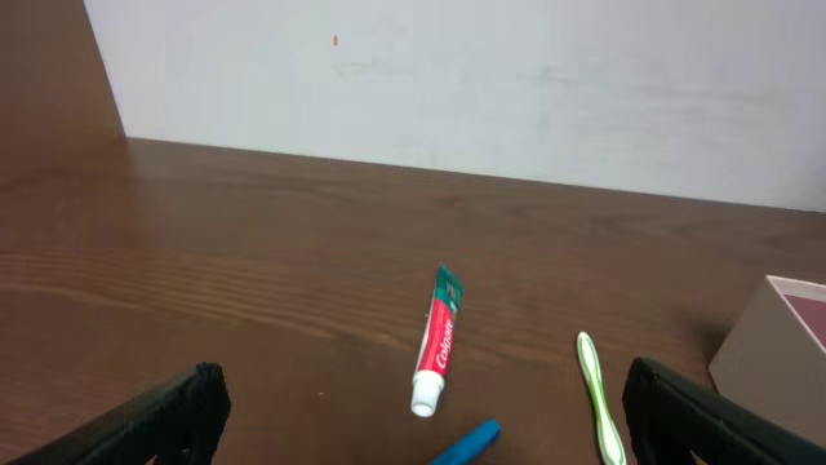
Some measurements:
Measured along the approach axis, the fingertips are short of the box located at (767,368) by 11.9 cm.
Measured against the claw, the box located at (767,368) lies right.
From the fingertips, the distance to the toothpaste tube located at (436,342) comes to 21.3 cm.
